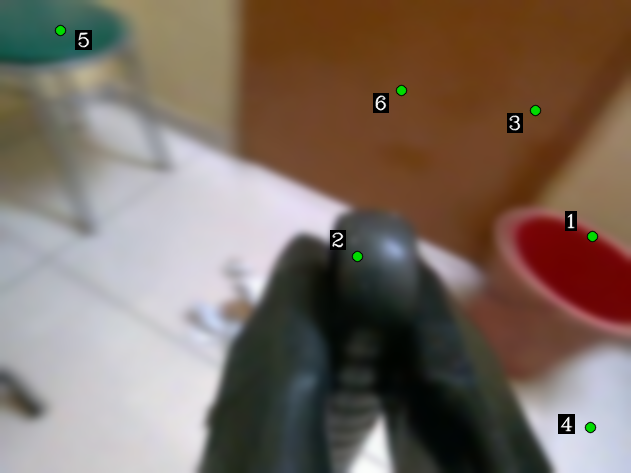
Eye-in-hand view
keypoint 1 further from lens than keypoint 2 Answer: Yes
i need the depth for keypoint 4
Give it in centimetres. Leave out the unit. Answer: 86.6
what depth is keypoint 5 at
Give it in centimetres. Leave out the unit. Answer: 86.2
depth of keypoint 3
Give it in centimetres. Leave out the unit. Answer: 83.7
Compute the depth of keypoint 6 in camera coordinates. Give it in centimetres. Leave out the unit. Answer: 91.3
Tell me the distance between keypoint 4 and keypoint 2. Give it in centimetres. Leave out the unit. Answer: 107.9
